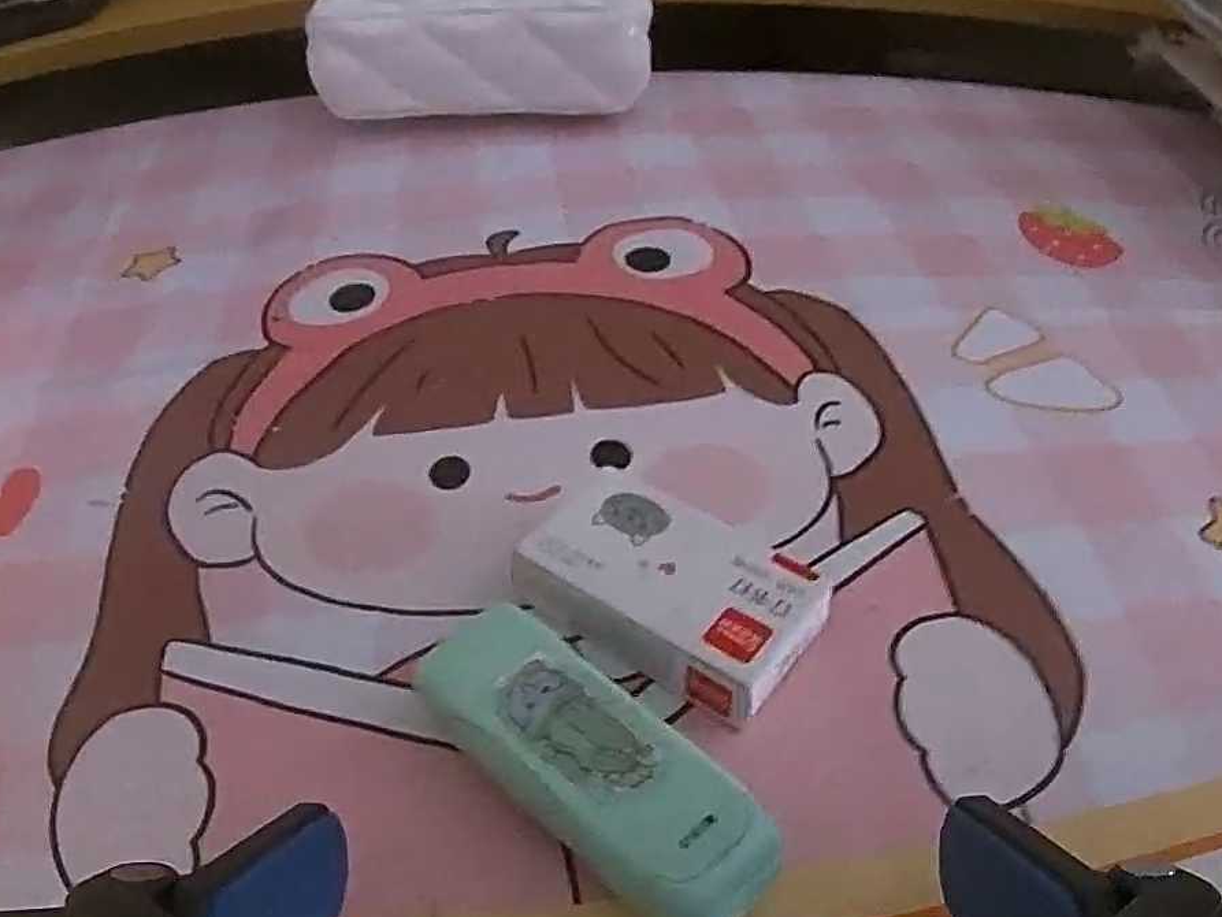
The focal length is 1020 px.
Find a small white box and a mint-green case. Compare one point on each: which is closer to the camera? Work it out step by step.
Small white box: at (673, 602), depth ≈ 18.6 cm
Mint-green case: at (605, 760), depth ≈ 15.9 cm
Depths: 15.9 < 18.6
Closer: mint-green case
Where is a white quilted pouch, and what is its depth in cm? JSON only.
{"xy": [482, 28], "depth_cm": 31.5}
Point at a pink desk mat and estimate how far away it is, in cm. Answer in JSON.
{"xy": [783, 226], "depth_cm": 30.9}
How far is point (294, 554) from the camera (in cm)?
21.2
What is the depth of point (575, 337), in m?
0.266
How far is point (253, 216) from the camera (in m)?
0.311
